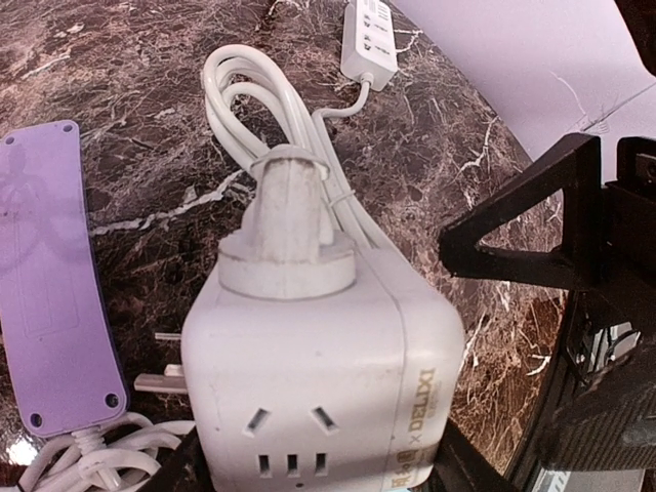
Taking 11 centimeters as the threshold, is the surface at (x=375, y=467) beyond it from the camera? Write 1 for yes and 0 for no.
0
State how much farther from the camera the surface at (x=445, y=97) is than the surface at (x=515, y=185).
28.4 centimeters.
How much further away from here is the surface at (x=530, y=41) than the surface at (x=196, y=110)?
18.1 centimeters.
So which is further, the surface at (x=70, y=334) or the surface at (x=139, y=222)?
The surface at (x=139, y=222).
